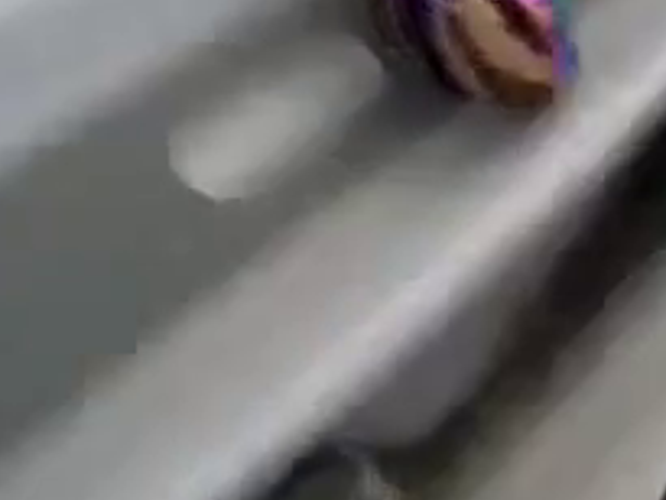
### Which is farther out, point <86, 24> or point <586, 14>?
Point <586, 14>

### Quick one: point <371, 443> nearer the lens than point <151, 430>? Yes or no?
No

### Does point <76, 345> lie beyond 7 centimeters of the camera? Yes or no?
Yes

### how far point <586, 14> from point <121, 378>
11.8 centimeters

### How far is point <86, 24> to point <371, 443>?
8.1 centimeters

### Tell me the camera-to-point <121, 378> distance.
17.3 centimeters

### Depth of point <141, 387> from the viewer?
17.0 centimeters

